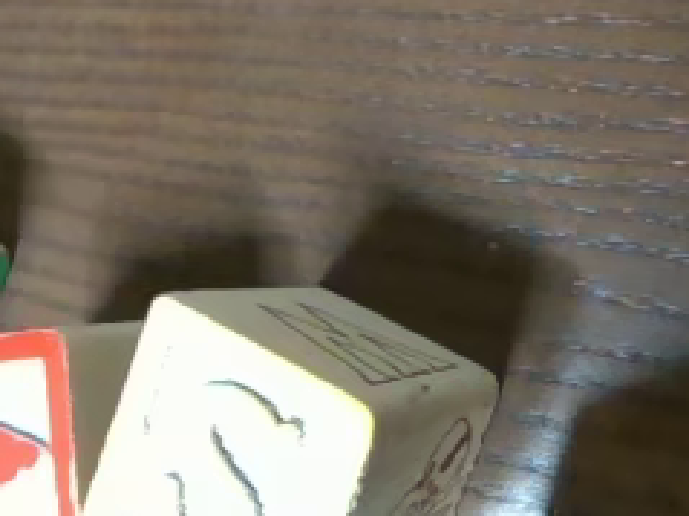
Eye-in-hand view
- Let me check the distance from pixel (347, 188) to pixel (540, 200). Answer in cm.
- approx 2.7cm
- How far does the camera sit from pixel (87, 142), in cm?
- About 14.9cm from the camera.
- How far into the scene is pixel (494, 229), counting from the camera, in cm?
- Looks like 11.3cm.
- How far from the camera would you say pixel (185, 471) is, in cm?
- The depth is 9.5cm.
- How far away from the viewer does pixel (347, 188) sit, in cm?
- It's about 12.5cm away.
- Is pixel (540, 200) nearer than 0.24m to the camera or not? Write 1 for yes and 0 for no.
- 1
